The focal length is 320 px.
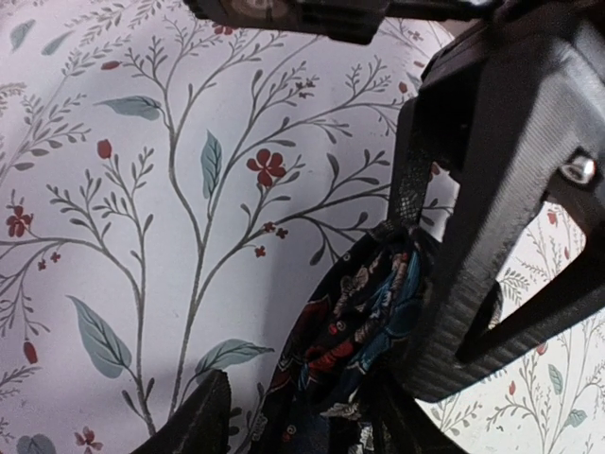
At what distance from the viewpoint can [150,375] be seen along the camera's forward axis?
0.091 metres

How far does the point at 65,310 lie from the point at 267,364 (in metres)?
0.075

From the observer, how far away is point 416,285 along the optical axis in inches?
3.23

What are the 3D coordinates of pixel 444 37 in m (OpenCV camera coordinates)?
(0.108, -0.138, 0.197)

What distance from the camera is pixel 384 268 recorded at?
3.59 inches

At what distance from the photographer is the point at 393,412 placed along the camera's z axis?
6.9 cm

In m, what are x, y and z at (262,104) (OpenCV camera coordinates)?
(-0.016, -0.052, 0.136)

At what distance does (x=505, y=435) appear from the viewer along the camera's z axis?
10.9cm

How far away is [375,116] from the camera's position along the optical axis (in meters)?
0.149

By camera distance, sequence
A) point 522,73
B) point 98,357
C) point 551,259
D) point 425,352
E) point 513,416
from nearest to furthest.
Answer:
point 522,73 < point 425,352 < point 98,357 < point 513,416 < point 551,259

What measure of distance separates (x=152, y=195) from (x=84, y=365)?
6.7 centimetres

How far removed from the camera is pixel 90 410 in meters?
0.081

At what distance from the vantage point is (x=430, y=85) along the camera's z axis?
89 mm

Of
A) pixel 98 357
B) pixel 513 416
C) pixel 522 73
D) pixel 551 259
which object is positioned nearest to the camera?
pixel 522 73

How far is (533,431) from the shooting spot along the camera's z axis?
112 mm

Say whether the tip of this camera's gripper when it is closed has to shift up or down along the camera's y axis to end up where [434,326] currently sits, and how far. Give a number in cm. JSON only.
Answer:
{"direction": "up", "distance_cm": 3.0}

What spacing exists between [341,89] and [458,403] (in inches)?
6.11

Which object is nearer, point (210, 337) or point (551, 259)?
point (210, 337)

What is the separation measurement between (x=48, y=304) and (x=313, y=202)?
0.357 feet

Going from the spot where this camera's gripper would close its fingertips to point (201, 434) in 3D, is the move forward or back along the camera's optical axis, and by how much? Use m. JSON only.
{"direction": "back", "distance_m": 0.030}

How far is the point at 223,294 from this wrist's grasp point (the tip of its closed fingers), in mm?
40

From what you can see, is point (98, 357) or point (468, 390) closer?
point (98, 357)

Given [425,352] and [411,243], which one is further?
[411,243]

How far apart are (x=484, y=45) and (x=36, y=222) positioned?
15.7cm

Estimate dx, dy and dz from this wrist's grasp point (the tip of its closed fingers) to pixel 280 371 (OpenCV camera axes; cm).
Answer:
(-0.7, -0.3, 0.4)

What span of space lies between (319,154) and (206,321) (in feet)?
0.263

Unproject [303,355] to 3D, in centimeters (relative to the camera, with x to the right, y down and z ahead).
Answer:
(0.1, 4.0, 9.3)
